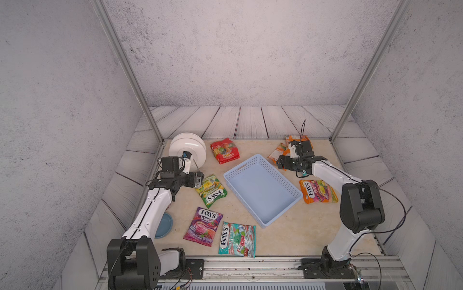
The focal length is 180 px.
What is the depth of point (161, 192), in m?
0.557
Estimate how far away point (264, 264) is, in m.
0.760
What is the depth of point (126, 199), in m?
0.897
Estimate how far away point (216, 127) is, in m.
1.193
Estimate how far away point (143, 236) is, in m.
0.427
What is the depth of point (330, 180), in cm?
59.5
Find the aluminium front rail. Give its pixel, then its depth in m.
(265, 270), 0.755 m
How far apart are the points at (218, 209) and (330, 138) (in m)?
0.896
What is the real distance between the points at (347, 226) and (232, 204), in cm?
54.1
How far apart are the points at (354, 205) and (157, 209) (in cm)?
53.6
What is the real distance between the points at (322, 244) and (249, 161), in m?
0.522
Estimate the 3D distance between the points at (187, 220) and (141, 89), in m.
0.734
